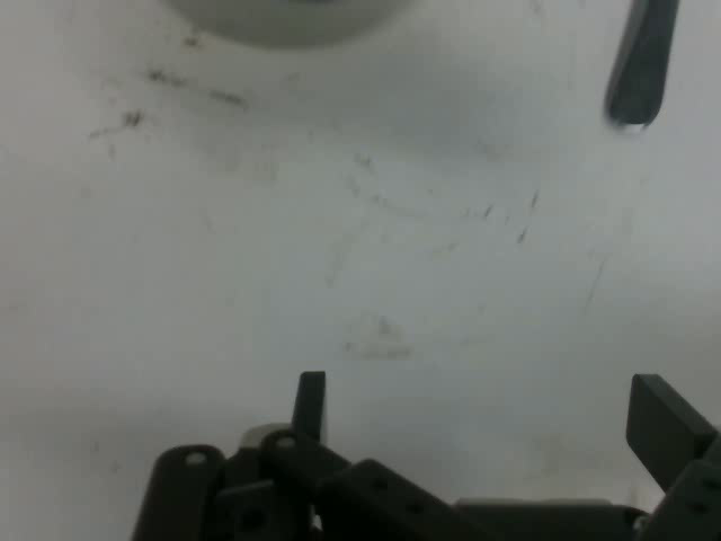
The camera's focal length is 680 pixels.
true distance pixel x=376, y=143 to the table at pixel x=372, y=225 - 36 millimetres.
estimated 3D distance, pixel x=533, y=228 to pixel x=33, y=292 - 230 millimetres.
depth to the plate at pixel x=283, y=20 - 292 millimetres.
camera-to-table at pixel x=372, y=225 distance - 304 millimetres.
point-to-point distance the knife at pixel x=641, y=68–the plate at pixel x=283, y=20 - 151 millimetres.
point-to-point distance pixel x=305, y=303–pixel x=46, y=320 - 121 millimetres.
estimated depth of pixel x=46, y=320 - 320 millimetres.
